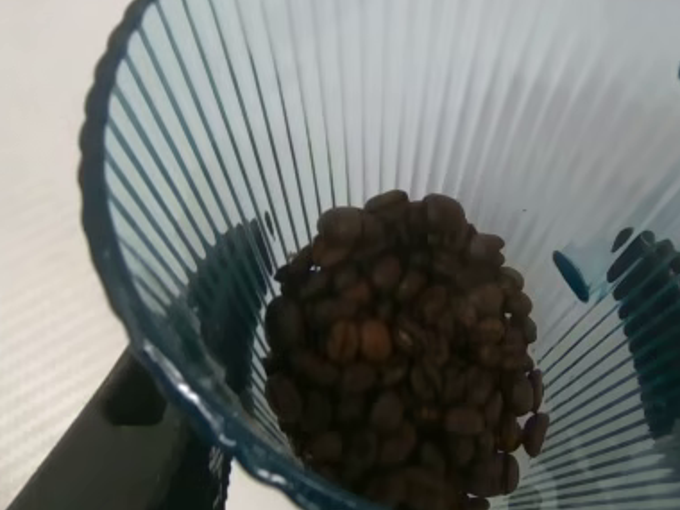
Input: Taking depth into account, what's the distance between point (99, 45) and point (149, 405)? [centimetres] Round it. Tell me briefly.
Output: My estimate is 17cm.
Input: What depth does the camera see point (13, 469) at? [centimetres] Round it. Tell me briefly.
Output: I'd say 16cm.
Input: If I drew a straight line from point (33, 405) to point (54, 213), how long would it be? [centimetres] Round it. Tell me briefly.
Output: Roughly 6cm in a straight line.
Input: What's the distance to point (99, 45) from the camera position? [centimetres] Round it. Tell me briefly.
Output: Estimated at 21cm.
